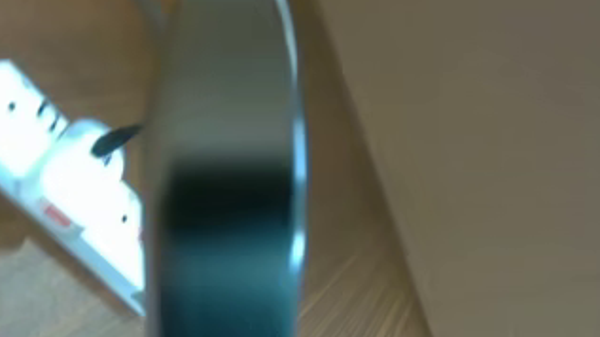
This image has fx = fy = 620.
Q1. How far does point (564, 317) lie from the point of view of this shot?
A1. around 0.853 meters

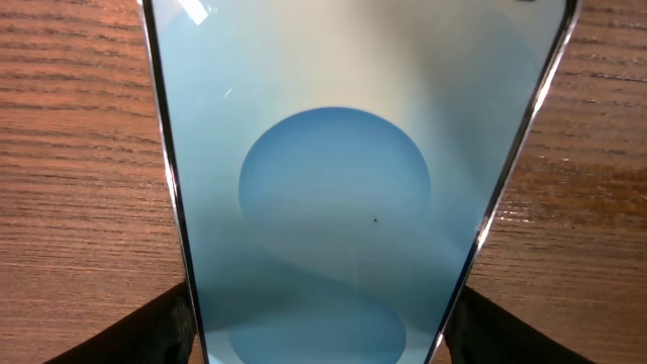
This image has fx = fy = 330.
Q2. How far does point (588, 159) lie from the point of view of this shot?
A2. around 0.075 meters

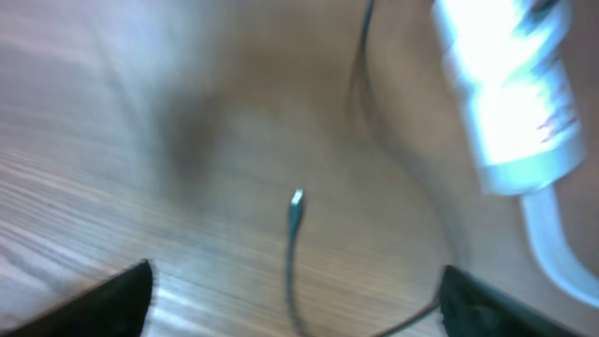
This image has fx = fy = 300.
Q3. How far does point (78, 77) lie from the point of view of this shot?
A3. around 0.357 meters

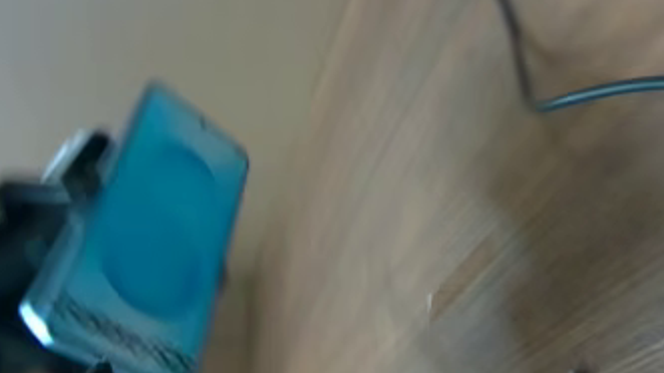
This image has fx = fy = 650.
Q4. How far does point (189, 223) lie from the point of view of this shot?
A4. around 0.320 meters

